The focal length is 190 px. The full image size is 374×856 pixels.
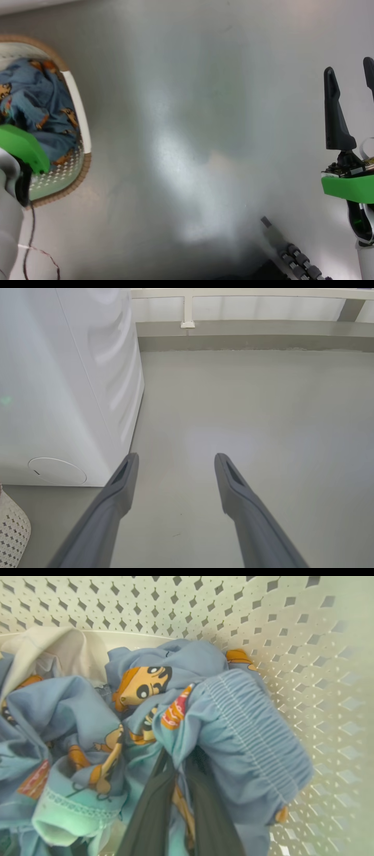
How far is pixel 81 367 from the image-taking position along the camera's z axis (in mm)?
233

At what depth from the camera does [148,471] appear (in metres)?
0.44

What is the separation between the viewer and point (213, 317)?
41.00 inches

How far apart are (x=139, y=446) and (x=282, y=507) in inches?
13.51

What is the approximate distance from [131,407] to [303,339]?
881 millimetres

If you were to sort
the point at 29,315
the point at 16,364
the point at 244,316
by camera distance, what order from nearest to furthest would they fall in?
the point at 29,315 < the point at 16,364 < the point at 244,316

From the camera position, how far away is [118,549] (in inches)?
12.65

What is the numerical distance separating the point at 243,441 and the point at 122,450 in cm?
30.5

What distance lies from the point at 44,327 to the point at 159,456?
35.7cm

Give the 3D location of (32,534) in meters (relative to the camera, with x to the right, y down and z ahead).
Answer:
(-0.291, 0.202, 0.330)

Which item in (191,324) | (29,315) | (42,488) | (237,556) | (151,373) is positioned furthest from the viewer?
(191,324)

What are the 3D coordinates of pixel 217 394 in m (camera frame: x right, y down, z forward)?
(0.101, -0.117, 0.675)

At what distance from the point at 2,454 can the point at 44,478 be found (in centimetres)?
9.1

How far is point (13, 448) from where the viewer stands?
0.29 metres

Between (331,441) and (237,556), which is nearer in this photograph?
(237,556)

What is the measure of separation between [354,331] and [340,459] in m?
0.83

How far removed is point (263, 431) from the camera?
54.4 centimetres

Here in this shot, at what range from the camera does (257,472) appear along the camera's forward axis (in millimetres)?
449

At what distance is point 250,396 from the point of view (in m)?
0.66

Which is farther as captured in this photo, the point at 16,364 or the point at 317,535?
the point at 317,535

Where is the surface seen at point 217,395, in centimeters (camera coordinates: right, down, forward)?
(10.2, -11.2, 67.1)

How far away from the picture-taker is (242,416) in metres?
0.59

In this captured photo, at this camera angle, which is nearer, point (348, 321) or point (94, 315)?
point (94, 315)
